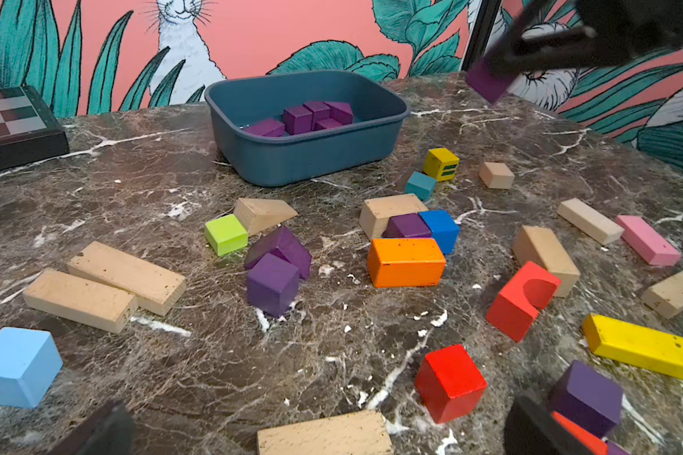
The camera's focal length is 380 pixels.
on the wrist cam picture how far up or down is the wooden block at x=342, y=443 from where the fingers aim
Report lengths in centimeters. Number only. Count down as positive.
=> 12.3
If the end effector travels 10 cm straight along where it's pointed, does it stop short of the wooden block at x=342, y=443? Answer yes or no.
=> No
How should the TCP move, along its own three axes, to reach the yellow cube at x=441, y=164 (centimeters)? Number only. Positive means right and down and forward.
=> 15.1, 8.3, 36.8
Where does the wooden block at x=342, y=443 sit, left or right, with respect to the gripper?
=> right
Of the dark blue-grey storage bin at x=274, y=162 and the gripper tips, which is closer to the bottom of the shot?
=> The gripper tips
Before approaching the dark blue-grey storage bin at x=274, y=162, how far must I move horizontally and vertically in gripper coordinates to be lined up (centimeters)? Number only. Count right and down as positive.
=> -4.4, 6.2
